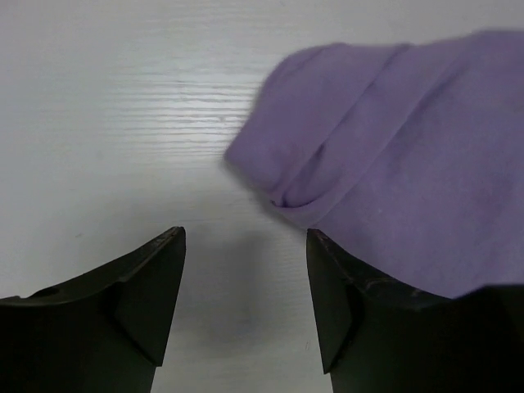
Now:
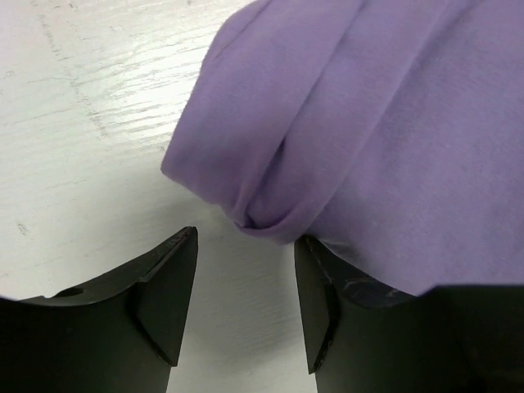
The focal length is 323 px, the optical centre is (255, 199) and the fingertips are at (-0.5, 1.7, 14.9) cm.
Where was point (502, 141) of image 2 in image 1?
[469, 164]
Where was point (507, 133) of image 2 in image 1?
[472, 159]
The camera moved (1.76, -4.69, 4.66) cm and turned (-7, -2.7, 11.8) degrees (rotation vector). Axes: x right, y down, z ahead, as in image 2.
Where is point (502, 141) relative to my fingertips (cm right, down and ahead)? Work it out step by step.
Match in image 1: (469, 164)
Lens distortion: small
Corrected for the turn = (469, 164) rotated by (7, 2.7, -11.8) degrees = (482, 74)
Parallax in y = 74 − 141 = -67 px
Pixels from centre = 74 − 199 = -125 px
Depth = (focal length × move down − pixels from centre × move ahead) / parallax = (323 × (-4.69) − (-125) × 4.66) / (-67) = (-1514.87 − (-582.5)) / (-67) = -932.37 / (-67) = 13.9 cm
Right of the camera ≈ 10.8 cm
Down from the camera ≈ -2.6 cm
Offset = (right, down, depth) − fingertips = (10.8, -2.6, 13.9) − (-0.5, 1.7, 14.9) = (11.3, -4.3, -1.0) cm
Is that point where the fingertips would close? no
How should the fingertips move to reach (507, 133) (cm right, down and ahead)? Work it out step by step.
Match in image 1: (472, 159)
Lens distortion: small
Corrected for the turn = (472, 159) rotated by (7, 2.7, -11.8) degrees = (484, 68)
Parallax in y = 68 − 133 = -65 px
Pixels from centre = 68 − 199 = -131 px
Depth = (focal length × move down − pixels from centre × move ahead) / parallax = (323 × (-4.69) − (-131) × 4.66) / (-65) = (-1514.87 − (-610.46)) / (-65) = -904.41 / (-65) = 13.9 cm
Right of the camera ≈ 11.0 cm
Down from the camera ≈ -2.9 cm
Offset = (right, down, depth) − fingertips = (11.0, -2.9, 13.9) − (-0.5, 1.7, 14.9) = (11.5, -4.6, -1.0) cm
Is that point where the fingertips would close? no
